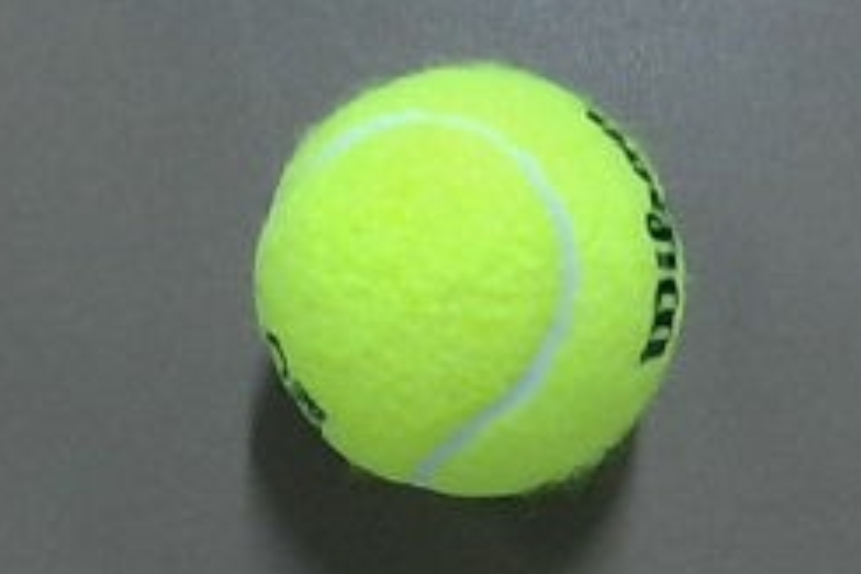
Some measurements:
- Let me know whether the yellow tennis ball at pixel x=467, y=278 exceeds 10 centimeters in width.
- No
